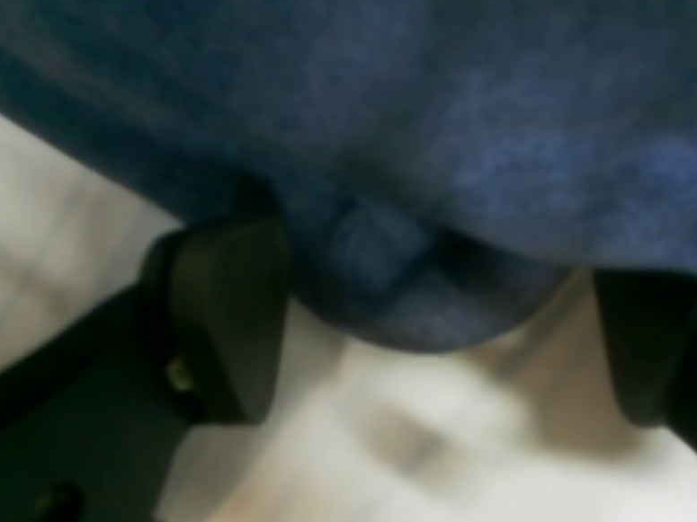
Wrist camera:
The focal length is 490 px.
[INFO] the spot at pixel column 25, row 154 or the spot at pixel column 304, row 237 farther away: the spot at pixel column 25, row 154
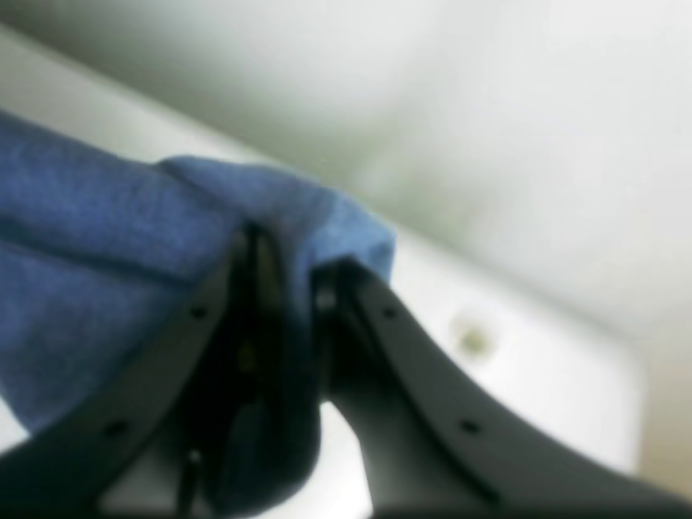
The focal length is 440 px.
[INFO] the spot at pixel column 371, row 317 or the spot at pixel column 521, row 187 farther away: the spot at pixel column 521, row 187
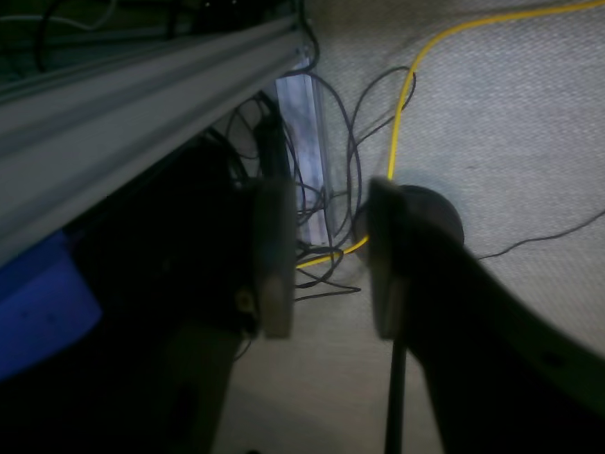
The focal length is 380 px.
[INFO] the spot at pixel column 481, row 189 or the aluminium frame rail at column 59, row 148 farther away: the spot at pixel column 481, row 189
